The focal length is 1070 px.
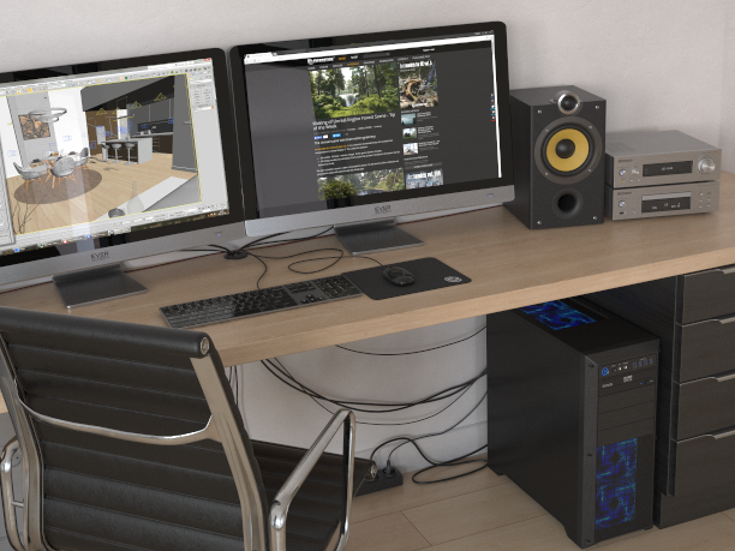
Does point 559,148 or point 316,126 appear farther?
point 559,148

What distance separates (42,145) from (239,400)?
3.01 ft

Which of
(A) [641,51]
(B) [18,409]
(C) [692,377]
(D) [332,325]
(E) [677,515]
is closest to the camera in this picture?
(B) [18,409]

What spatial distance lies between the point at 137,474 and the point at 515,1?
167cm

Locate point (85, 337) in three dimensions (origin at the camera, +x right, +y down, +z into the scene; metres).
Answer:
(-0.44, 0.10, 1.63)

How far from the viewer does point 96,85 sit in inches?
91.4

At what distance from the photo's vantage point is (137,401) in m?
1.76

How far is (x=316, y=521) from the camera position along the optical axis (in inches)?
81.9

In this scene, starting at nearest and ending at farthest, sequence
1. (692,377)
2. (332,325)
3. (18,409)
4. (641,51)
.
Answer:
(18,409) < (332,325) < (692,377) < (641,51)

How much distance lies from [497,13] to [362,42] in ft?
1.55

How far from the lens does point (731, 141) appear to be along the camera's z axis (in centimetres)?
323

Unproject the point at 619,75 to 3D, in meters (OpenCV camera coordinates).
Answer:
(0.71, -0.57, 3.06)

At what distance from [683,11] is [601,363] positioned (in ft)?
3.74

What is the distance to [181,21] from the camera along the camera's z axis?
2.49m

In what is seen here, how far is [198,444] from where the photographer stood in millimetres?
1771

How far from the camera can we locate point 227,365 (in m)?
2.14

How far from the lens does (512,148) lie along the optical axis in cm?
276

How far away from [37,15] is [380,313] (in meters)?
1.03

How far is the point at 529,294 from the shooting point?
7.89ft

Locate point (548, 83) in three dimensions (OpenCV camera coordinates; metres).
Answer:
(0.50, -0.53, 2.97)

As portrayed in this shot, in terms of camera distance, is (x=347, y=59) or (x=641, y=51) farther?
(x=641, y=51)

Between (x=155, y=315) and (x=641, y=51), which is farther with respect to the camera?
(x=641, y=51)

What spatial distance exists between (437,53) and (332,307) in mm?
741
